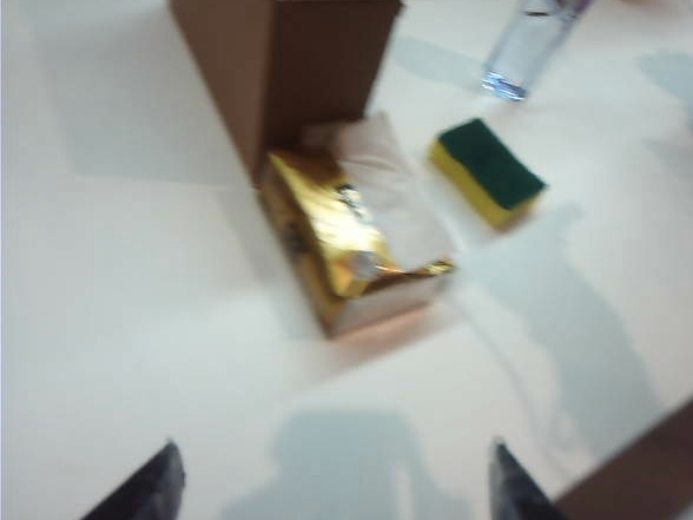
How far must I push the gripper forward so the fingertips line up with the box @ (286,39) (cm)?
29.0 cm.

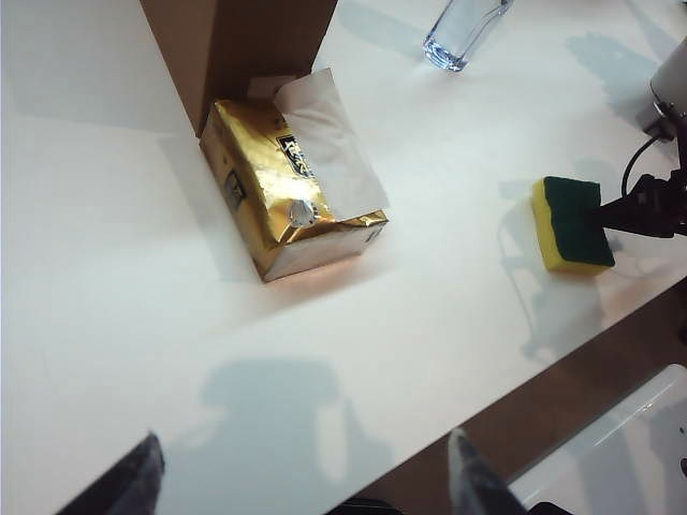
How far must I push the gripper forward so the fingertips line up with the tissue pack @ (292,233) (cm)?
24.6 cm.

